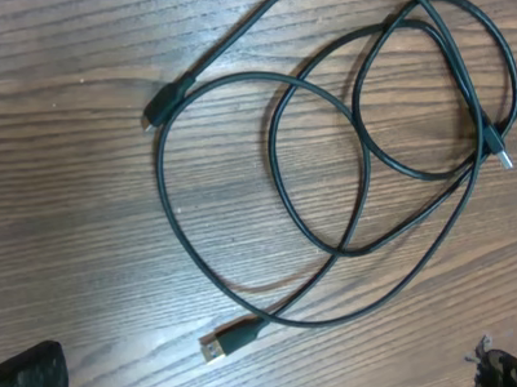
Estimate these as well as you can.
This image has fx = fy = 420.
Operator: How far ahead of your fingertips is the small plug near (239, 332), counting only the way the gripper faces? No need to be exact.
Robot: The small plug near (239, 332): 15 cm.
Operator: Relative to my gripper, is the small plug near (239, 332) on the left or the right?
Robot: I'm going with left.
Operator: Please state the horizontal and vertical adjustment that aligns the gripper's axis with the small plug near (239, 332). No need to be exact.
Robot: It's 2 cm to the left and 12 cm down in the gripper's frame.
